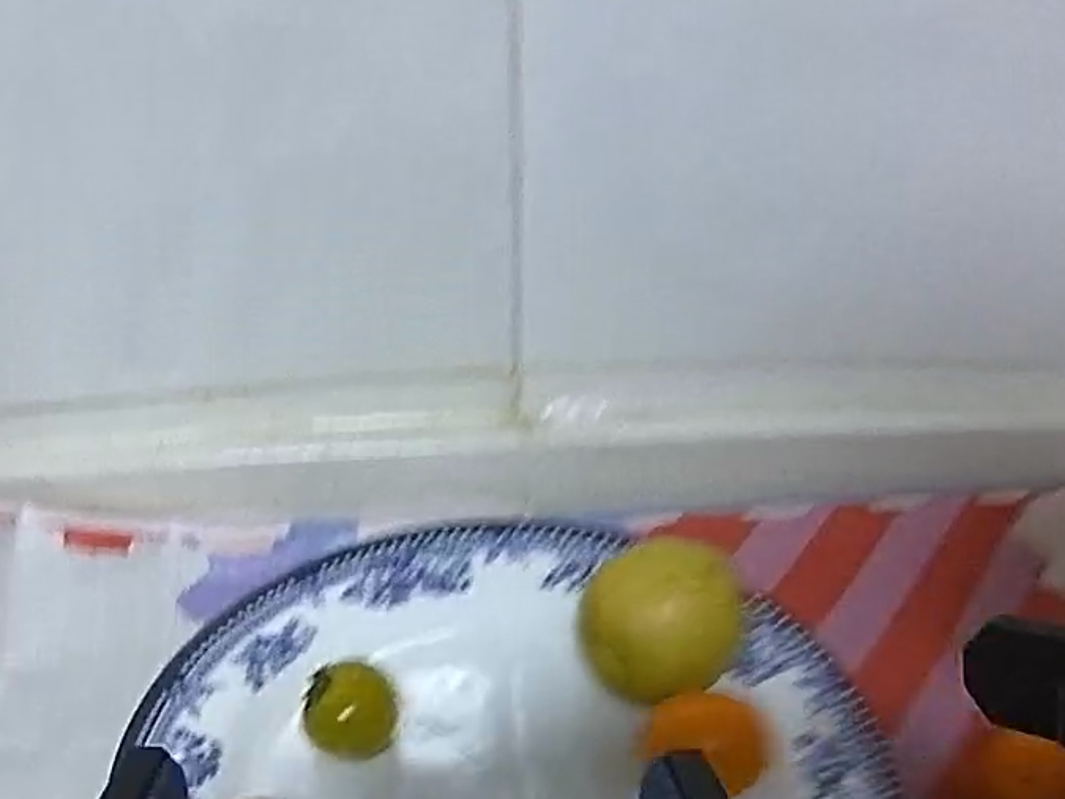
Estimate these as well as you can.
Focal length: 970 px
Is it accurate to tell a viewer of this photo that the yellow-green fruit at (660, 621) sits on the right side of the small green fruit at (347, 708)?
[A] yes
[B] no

[A] yes

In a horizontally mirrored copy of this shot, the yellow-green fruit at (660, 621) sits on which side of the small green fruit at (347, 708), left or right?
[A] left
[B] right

[A] left

